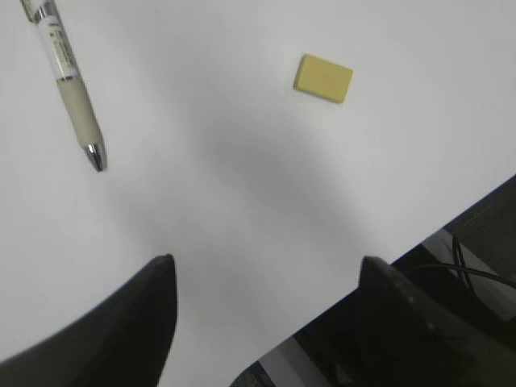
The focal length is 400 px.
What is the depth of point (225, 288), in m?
0.253
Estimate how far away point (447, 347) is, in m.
0.072
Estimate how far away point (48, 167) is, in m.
0.225
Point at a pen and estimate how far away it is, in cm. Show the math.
Location: (42, 12)
Endpoints: (58, 86), (80, 77)
Size in pixels = √((80 - 58)² + (86 - 77)²) = 24 px
Real size ≈ 1.2 cm
Distance = focal length · real size / size in pixels = 400 · 1.2 / 24 = 20.0 cm
